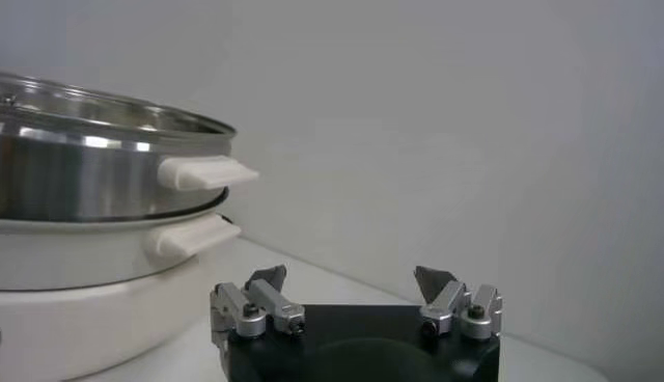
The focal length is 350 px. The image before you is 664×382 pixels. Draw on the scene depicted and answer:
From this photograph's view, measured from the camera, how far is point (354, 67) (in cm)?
55.3

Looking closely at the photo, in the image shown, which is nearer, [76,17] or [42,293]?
[42,293]

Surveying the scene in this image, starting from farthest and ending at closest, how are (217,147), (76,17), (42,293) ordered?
1. (76,17)
2. (217,147)
3. (42,293)

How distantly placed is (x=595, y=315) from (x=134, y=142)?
0.60 meters

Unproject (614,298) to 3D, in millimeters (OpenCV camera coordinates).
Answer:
(385, 143, 471)

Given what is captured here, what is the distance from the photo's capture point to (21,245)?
8.76 inches

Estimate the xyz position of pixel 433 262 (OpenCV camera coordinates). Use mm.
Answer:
(156, 107, 549)

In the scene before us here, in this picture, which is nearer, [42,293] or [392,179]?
[42,293]

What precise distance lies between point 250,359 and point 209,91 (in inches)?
24.12

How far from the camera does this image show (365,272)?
0.59 m

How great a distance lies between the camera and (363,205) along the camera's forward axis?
57.5cm

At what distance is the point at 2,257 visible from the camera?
0.725 feet

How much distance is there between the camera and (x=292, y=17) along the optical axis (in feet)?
1.89

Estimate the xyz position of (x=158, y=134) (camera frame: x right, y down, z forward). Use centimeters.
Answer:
(-12.9, -4.4, 24.9)

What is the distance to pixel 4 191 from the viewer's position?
0.684 ft

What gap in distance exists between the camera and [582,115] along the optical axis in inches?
17.99

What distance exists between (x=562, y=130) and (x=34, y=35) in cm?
106.7

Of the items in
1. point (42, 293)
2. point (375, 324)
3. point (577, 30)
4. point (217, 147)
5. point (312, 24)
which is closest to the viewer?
point (375, 324)

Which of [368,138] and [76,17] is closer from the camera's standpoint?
[368,138]

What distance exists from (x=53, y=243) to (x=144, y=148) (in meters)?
0.09

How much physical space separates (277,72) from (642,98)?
526 mm

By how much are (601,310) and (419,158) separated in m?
0.33

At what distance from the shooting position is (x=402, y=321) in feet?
0.52
